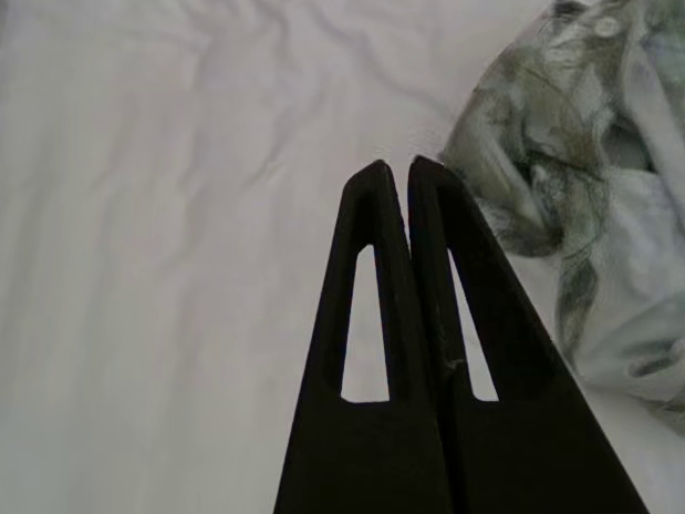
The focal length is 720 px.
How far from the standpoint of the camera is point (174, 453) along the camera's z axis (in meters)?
0.472

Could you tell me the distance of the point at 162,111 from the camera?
0.557 metres

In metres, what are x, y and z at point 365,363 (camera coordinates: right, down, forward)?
(0.015, 0.072, 0.492)

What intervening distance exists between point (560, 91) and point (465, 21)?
0.538 feet

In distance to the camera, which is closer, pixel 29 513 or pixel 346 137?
pixel 29 513

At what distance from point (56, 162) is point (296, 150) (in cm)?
18.8

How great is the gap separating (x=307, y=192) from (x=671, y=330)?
0.258 metres

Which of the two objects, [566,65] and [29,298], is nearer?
[566,65]

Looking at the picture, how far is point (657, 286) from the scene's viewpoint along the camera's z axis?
43.6 cm

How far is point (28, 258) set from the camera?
1.718ft

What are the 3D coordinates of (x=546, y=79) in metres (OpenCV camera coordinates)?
(0.122, -0.107, 0.422)

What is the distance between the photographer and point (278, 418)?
0.474 metres

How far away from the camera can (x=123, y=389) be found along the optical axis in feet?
1.602

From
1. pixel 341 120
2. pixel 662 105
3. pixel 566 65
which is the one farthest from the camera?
pixel 341 120

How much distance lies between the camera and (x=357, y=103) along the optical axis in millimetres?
542

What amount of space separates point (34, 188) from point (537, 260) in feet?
1.239

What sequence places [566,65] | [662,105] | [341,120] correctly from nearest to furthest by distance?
[566,65]
[662,105]
[341,120]

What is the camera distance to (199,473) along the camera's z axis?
467 mm

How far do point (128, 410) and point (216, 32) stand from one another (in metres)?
0.306

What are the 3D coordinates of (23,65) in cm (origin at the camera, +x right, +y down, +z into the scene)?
(-26.8, -16.0, 58.5)

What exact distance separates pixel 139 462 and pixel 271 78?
299 millimetres

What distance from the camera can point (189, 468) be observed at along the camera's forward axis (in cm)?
46.9

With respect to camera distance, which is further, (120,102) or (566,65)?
(120,102)
